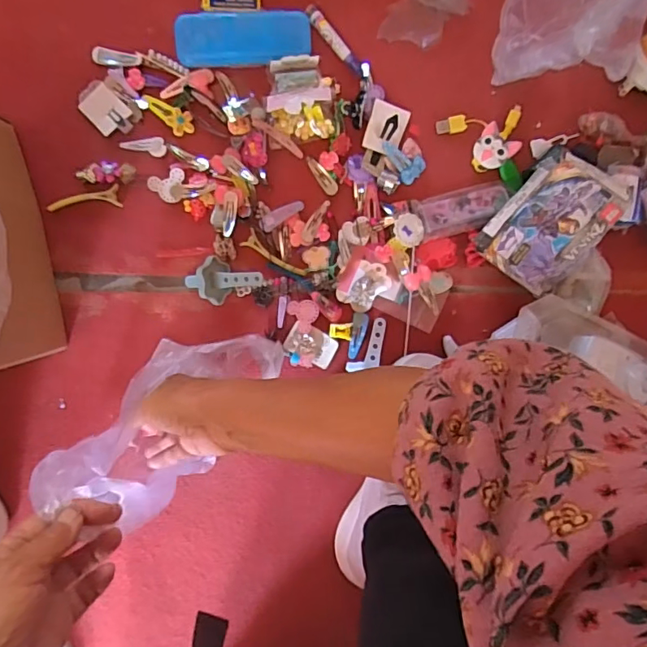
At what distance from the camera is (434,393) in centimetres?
22.5

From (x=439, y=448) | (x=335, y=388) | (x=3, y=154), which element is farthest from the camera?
(x=3, y=154)

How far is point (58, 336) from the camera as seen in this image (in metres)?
0.531

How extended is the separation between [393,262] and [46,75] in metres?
0.401

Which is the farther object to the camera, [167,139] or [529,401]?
[167,139]

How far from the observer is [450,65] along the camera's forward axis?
21.35 inches

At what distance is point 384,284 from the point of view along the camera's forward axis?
53.2 centimetres

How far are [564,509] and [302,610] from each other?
1.608ft

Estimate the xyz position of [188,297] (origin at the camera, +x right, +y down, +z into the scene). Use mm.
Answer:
(-142, -28, 540)

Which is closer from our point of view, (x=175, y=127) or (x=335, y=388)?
(x=335, y=388)

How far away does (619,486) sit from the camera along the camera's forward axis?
15.7 cm

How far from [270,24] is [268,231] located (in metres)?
0.206

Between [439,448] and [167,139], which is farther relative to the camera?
[167,139]

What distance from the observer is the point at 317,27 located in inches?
20.60

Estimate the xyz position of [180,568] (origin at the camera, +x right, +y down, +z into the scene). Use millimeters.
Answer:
(-154, 265, 553)

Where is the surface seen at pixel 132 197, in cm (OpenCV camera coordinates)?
(-19.5, -12.9, 52.3)

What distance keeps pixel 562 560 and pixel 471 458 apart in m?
0.060

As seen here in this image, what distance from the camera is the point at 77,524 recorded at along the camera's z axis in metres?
0.308

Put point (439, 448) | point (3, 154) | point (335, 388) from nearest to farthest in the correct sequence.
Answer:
point (439, 448), point (335, 388), point (3, 154)

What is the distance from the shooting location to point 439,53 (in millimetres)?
541

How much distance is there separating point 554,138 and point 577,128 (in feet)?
0.087

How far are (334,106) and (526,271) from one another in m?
0.260

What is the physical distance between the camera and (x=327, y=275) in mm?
532
